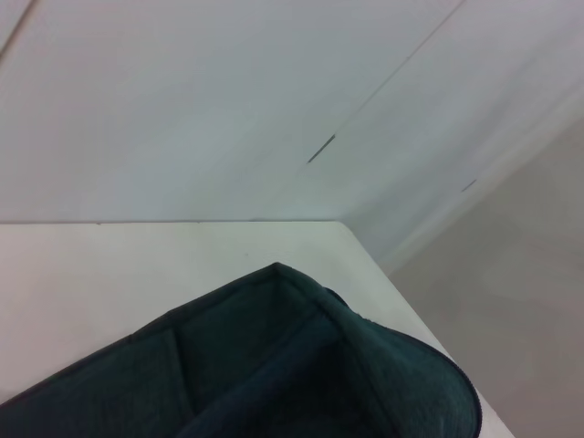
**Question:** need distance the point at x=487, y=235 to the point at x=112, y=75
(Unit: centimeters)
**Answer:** About 129.5 centimeters.

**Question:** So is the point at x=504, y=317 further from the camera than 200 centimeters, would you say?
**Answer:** No.

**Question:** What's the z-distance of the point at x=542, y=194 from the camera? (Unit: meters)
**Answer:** About 1.394 meters.

